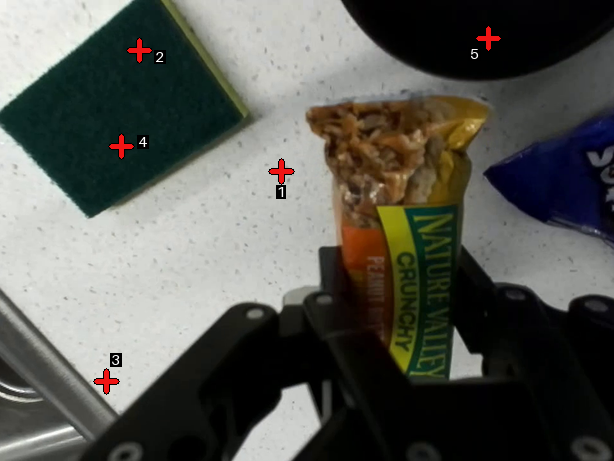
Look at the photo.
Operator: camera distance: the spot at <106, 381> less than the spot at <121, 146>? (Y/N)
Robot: N
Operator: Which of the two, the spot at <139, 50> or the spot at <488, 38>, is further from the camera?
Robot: spot at <139, 50>
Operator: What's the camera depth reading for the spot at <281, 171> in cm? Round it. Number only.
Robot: 26
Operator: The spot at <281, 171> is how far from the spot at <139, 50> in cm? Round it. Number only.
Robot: 9
